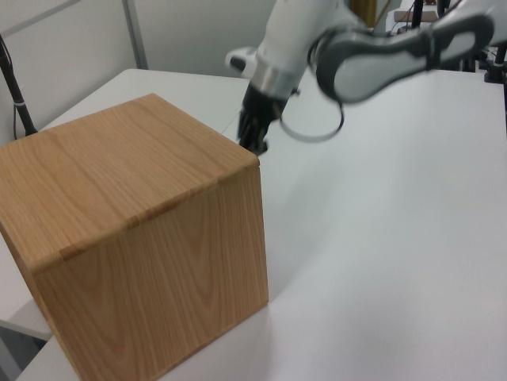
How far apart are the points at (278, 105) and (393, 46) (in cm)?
21.9
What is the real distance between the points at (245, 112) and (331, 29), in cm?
24.5
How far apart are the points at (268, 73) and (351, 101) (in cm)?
14.5
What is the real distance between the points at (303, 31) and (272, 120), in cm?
16.7
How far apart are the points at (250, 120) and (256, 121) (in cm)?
2.8
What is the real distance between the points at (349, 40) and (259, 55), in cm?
16.1
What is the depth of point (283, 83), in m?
0.790
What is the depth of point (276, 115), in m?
0.843
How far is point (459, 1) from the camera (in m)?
0.699
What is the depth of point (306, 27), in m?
0.733
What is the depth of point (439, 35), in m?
0.679
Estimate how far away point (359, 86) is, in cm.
69.8
